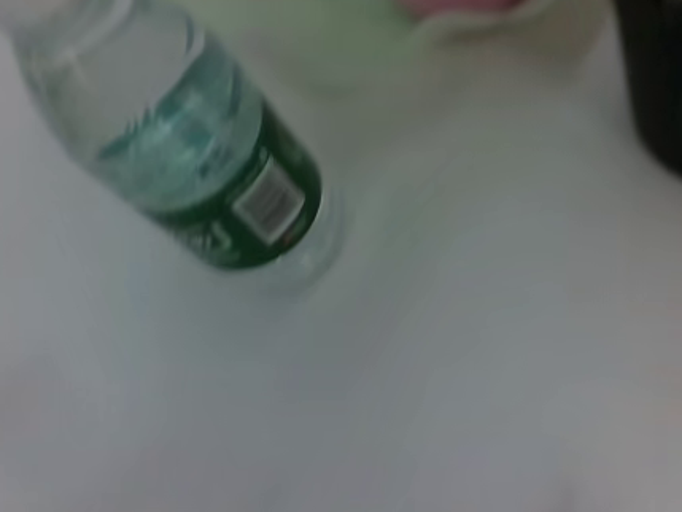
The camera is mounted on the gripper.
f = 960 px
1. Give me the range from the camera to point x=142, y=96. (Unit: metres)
0.275 metres.
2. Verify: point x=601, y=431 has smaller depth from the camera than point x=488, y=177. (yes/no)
Yes.
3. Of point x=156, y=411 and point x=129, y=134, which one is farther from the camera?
Point x=156, y=411.
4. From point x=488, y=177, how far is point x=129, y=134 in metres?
0.145 metres.
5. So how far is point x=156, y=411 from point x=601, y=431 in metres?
0.167 metres.
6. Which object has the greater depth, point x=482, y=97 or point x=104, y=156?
Point x=482, y=97.
